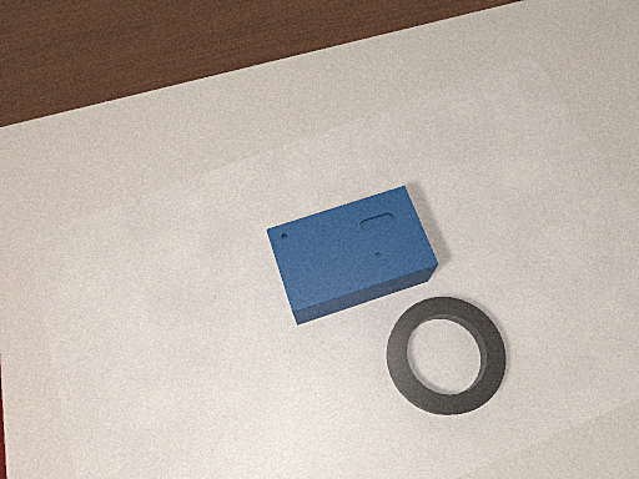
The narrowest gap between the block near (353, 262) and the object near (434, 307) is 0.8 inches.
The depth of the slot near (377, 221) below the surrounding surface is 0.2 inches.
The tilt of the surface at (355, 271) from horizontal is 0°.
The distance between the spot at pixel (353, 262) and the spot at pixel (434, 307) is 3.8 inches.
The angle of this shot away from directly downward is 20°.
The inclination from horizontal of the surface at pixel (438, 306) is 0°.
